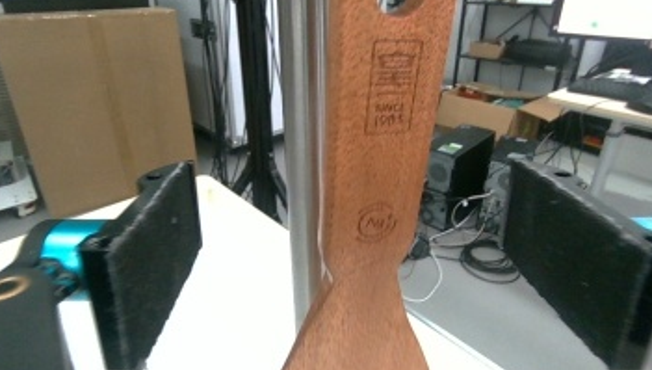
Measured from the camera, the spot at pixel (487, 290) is 1.50 metres away.
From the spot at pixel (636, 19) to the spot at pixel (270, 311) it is 1.57 metres.
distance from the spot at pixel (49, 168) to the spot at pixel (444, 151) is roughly 1.75 metres
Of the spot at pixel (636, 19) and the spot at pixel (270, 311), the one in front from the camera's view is the spot at pixel (270, 311).
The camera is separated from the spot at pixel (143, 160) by 2.01 metres.
